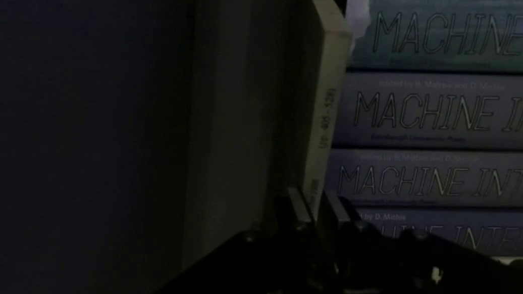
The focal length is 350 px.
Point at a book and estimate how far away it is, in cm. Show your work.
Location: (405, 109)
Edge pixels: (453, 147), (454, 74)
Apparent size = √((454 − 453)² + (147 − 74)²) = 73 px
Real size ≈ 4.1 cm
Distance = focal length × real size / apparent size = 350 × 4.1 / 73 = 19.7 cm
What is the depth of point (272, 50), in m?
0.34
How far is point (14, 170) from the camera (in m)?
0.08
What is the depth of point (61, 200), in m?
0.10
